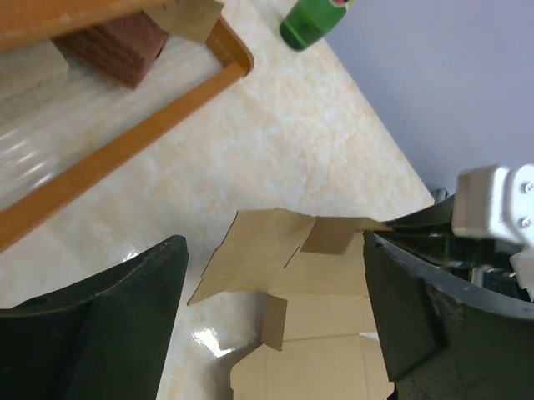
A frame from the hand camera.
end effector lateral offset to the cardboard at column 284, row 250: right by 0.01 m
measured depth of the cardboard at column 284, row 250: 0.30 m
